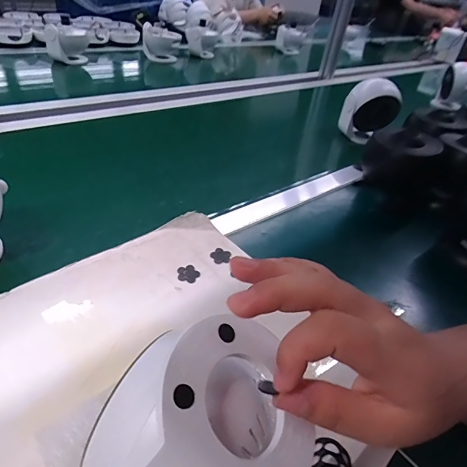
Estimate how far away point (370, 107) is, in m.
0.755
